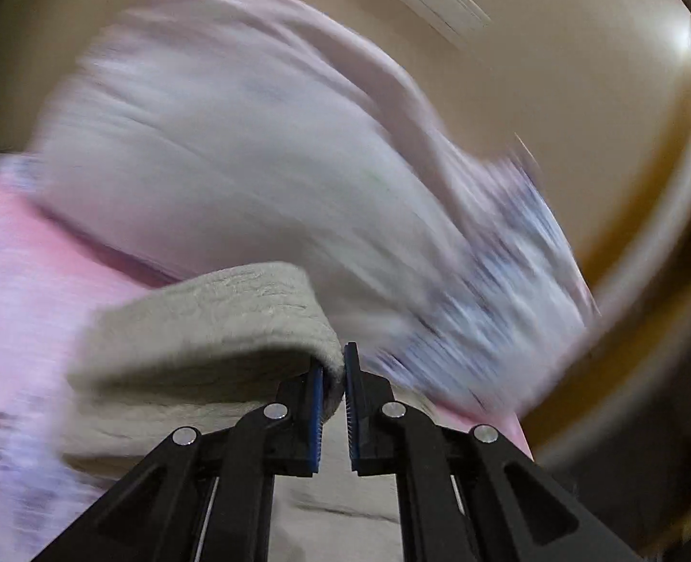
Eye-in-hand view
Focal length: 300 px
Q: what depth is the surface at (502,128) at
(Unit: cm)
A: 34.5 cm
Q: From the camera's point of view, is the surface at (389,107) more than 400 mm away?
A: Nope
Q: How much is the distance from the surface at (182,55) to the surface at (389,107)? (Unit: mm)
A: 194 mm
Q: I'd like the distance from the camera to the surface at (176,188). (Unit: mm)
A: 198 mm
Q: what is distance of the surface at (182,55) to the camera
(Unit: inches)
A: 6.6 in
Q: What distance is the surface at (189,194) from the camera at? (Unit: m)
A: 0.202 m
